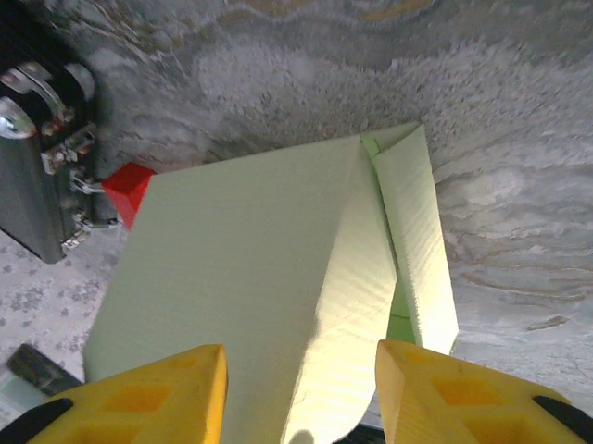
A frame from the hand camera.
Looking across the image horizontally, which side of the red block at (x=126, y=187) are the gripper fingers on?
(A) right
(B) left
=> A
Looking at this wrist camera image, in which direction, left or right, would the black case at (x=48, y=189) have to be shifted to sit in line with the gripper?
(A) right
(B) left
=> A
